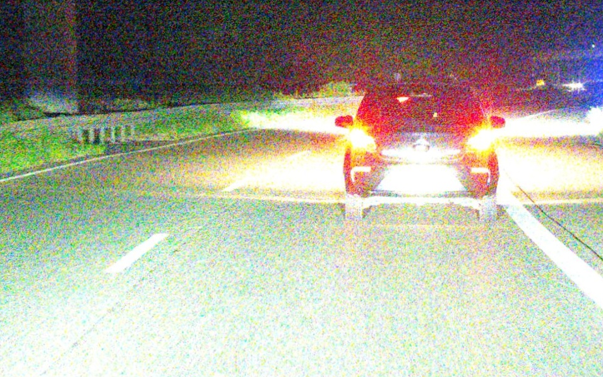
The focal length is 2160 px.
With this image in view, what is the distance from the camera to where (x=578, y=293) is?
50.3 ft

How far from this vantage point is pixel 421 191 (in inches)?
844

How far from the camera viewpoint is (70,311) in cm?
1401

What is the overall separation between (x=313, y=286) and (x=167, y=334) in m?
3.07

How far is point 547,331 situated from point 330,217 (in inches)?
405

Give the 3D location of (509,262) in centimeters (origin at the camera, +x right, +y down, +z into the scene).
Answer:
(171, 61, 1779)

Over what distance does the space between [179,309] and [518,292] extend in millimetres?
2678

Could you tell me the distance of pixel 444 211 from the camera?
21386 mm

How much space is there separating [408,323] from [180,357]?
2072 mm

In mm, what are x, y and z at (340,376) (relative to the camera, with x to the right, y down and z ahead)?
(198, 951, 11098)

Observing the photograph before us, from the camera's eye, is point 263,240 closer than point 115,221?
Yes

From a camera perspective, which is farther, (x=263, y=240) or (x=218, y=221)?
(x=218, y=221)

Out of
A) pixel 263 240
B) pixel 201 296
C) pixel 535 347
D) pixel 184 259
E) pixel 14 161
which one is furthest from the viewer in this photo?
pixel 14 161

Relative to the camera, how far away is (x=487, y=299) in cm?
1491

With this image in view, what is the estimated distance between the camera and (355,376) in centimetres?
1113

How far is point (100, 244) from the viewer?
19303 mm

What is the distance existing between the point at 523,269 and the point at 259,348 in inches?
211

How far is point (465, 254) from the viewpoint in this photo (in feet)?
60.9

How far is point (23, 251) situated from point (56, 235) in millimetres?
1621

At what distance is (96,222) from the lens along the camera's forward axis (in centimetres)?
2217

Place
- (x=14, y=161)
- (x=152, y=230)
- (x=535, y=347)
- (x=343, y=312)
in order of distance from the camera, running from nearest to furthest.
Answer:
(x=535, y=347) < (x=343, y=312) < (x=152, y=230) < (x=14, y=161)

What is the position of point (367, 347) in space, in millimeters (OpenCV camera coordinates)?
(373, 888, 12209)
